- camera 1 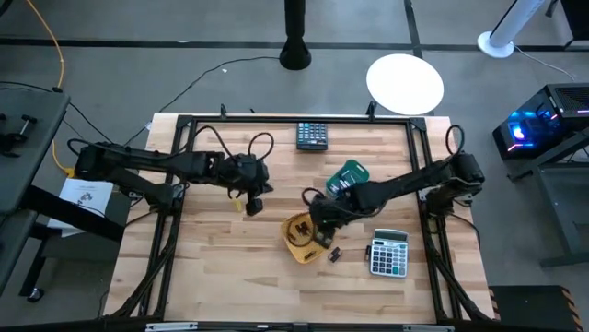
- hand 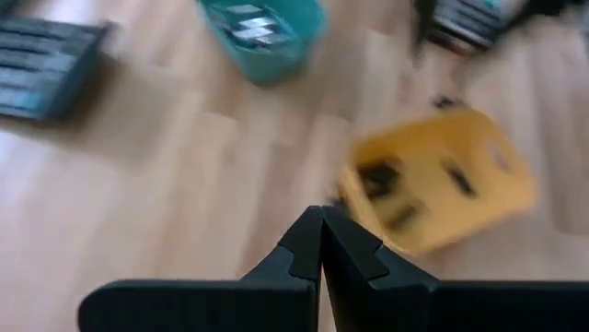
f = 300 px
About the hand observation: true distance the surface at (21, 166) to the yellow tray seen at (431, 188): 39.7 centimeters
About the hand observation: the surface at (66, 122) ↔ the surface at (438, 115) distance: 36.7 centimeters
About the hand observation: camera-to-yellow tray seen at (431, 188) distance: 30.7 centimeters
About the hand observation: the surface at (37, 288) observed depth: 23.7 centimeters
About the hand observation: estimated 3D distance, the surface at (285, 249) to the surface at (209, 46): 33.9 centimeters
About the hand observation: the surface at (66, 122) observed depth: 29.4 centimeters
